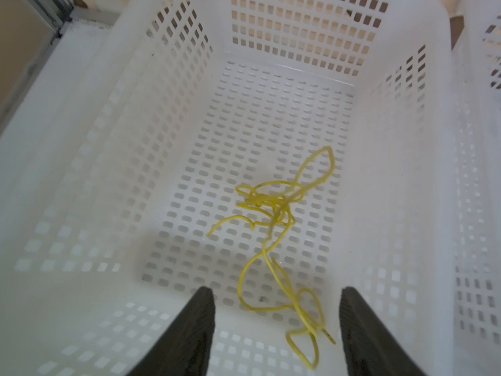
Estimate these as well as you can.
I want to touch the basket @ 67,151. How should I move, in my own frame, in m? Number only. Count right and up and forward as positive. -0.138, +0.031, +0.081
